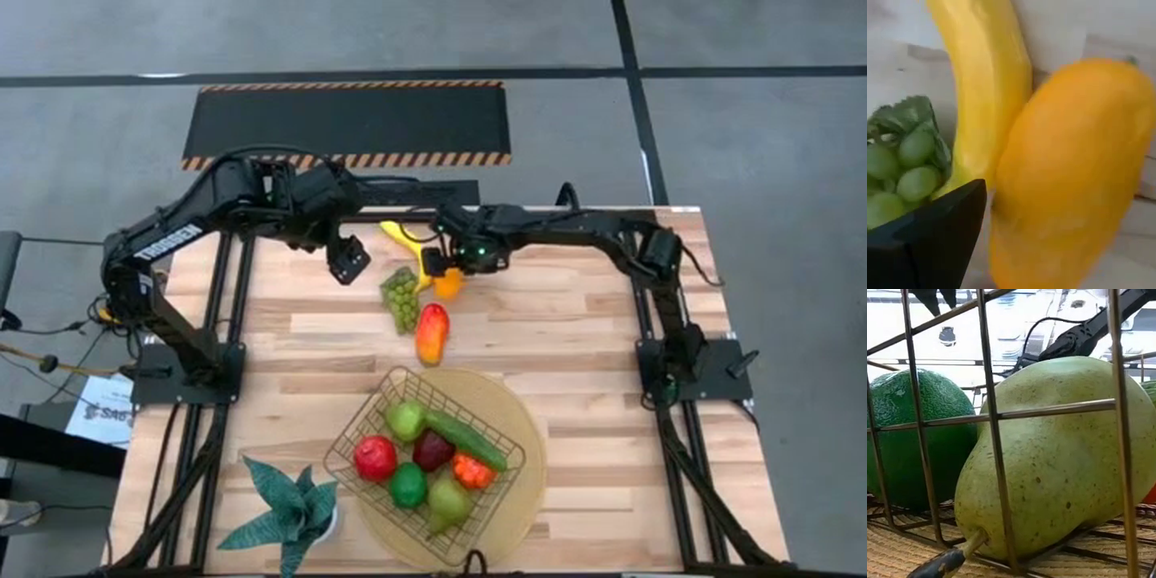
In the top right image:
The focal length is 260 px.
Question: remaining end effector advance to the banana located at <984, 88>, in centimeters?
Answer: Estimated 3 cm.

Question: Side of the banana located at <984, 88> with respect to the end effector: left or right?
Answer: Left, as far as I can tell.

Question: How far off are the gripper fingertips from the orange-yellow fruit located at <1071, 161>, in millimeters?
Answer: Distance is 17 mm.

